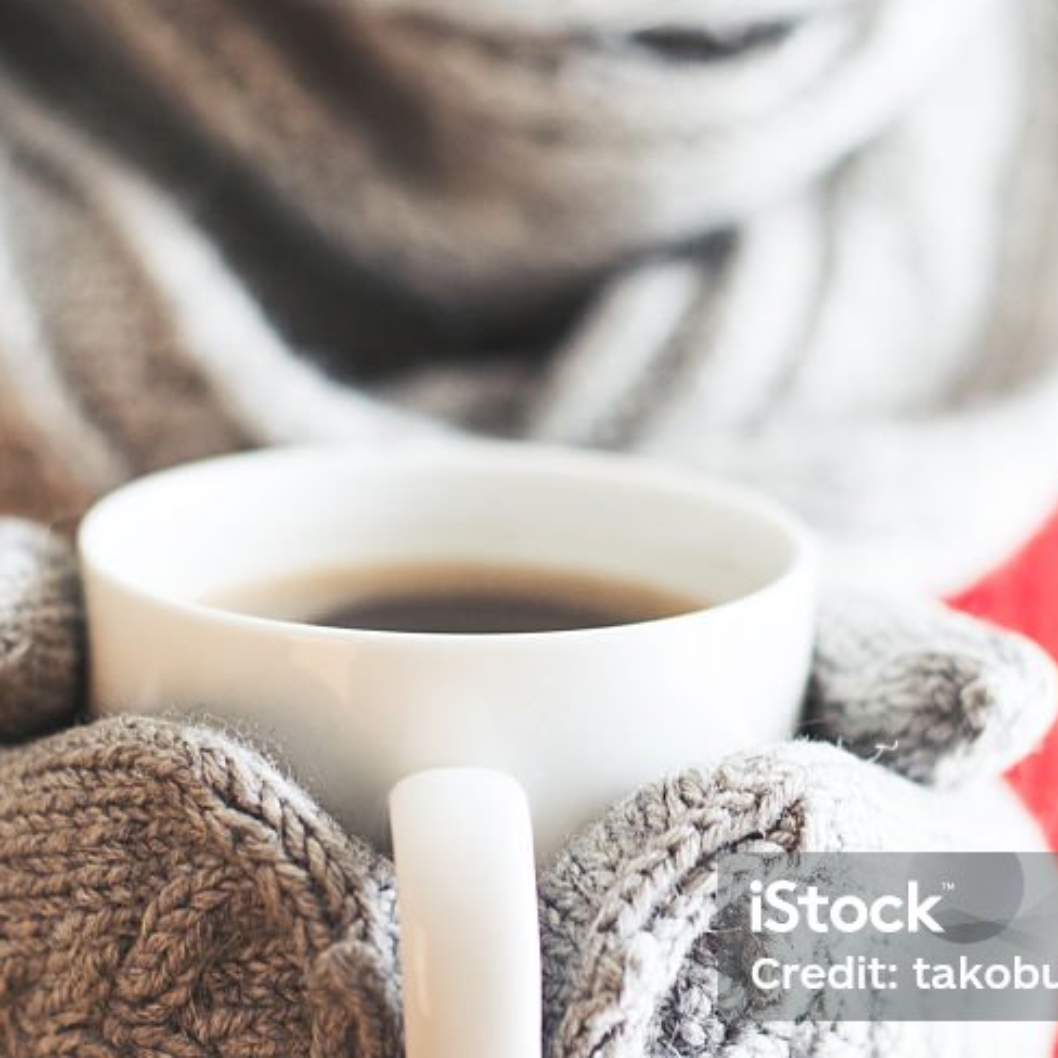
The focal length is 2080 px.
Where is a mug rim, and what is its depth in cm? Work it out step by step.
Position in the image: (443, 465)
Edges: (76, 530), (803, 530)
Size in pixels = 803 - 76 = 727 px
Actual size ≈ 9.9 cm
Distance = focal length × actual size / size in pixels = 2080 × 9.9 / 727 = 28.3 cm
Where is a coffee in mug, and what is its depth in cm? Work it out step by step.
Position in the image: (458, 597)
Edges: (217, 597), (705, 601)
Size in pixels = √((705 - 217)² + (601 - 597)²) = 488 px
Actual size ≈ 6.8 cm
Distance = focal length × actual size / size in pixels = 2080 × 6.8 / 488 = 29.0 cm
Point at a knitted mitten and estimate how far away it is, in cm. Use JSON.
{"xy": [89, 981], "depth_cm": 24.5}
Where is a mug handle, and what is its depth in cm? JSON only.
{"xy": [469, 1043], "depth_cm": 21.4}
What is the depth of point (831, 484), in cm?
33.4
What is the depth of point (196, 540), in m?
0.282
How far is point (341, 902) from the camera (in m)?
0.233
